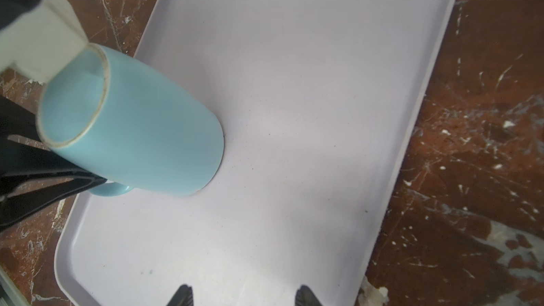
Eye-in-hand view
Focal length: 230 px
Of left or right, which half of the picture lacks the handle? Right
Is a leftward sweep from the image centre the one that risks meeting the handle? Yes
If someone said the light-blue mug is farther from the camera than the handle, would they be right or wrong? Wrong
